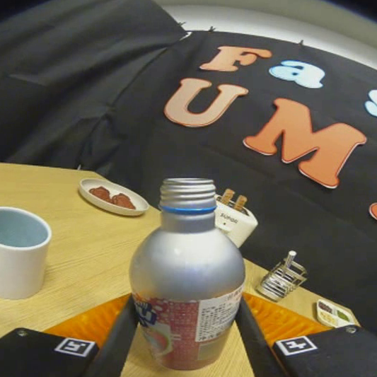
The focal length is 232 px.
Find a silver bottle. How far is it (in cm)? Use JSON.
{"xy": [186, 271], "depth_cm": 10.0}
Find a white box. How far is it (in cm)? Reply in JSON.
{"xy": [235, 220], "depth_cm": 47.4}
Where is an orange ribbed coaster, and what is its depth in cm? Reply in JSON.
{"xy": [287, 321], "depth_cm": 10.0}
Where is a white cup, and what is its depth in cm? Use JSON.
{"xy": [11, 253], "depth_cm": 13.6}
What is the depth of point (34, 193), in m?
0.408
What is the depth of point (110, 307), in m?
0.125
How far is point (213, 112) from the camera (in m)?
0.762
